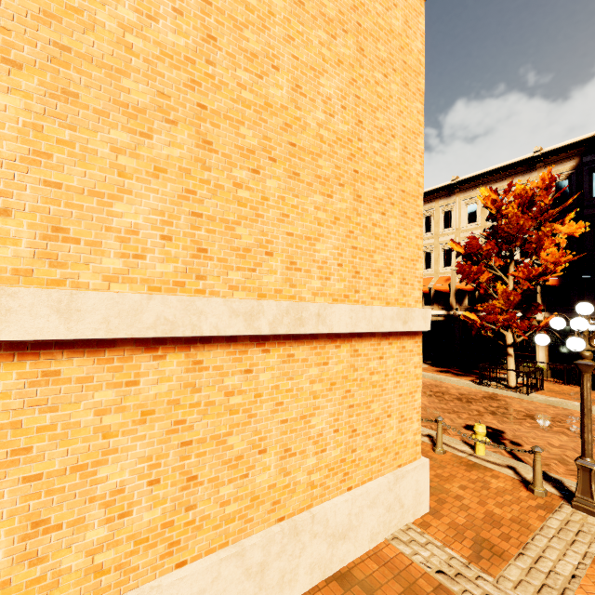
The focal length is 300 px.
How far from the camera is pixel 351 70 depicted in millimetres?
4453

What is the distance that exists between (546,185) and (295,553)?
1498 cm

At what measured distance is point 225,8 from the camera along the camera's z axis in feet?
10.8

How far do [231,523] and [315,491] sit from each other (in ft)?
3.85

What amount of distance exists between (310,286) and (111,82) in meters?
2.85

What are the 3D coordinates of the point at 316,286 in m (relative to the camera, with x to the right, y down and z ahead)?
(0.25, -0.14, 3.97)

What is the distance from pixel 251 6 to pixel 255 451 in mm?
5179

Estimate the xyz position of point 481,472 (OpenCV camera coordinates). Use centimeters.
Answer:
(403, 385, 653)

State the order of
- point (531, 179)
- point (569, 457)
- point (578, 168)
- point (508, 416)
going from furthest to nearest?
point (531, 179), point (578, 168), point (508, 416), point (569, 457)

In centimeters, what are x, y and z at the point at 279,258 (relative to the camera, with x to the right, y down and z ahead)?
(-22, -47, 364)

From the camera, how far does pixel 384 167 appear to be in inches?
191

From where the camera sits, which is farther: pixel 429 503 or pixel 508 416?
pixel 508 416

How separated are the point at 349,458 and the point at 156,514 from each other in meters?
2.54

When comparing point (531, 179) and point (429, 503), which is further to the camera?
point (531, 179)

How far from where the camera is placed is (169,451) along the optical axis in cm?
287

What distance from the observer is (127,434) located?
2670 mm

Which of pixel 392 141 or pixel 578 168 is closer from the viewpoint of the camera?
pixel 392 141

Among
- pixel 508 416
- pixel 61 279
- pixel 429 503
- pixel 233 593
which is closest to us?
pixel 61 279

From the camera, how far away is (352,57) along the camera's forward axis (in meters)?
4.47

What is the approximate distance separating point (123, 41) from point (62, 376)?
301cm

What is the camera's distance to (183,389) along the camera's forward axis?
2957 millimetres

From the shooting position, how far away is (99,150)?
2594 mm

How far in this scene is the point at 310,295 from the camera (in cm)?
390
